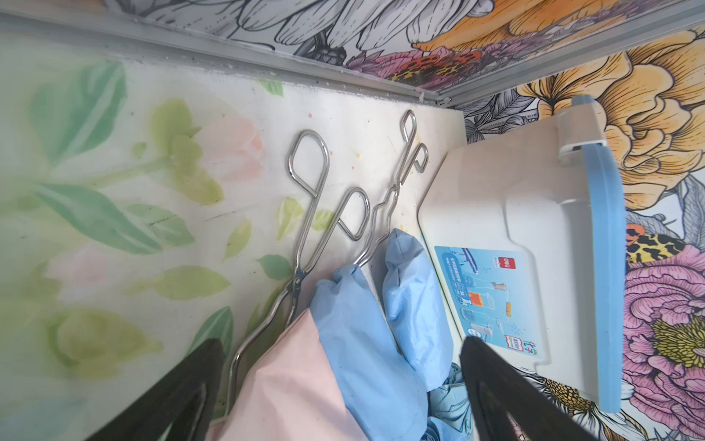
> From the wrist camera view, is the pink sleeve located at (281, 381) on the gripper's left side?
Yes
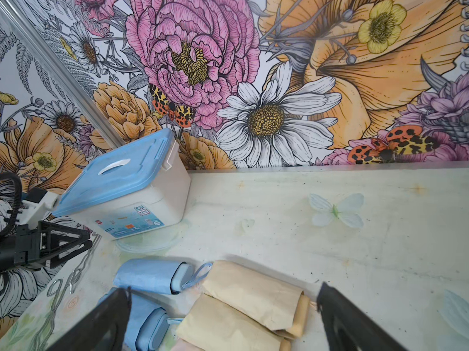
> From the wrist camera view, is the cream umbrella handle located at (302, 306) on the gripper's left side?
No
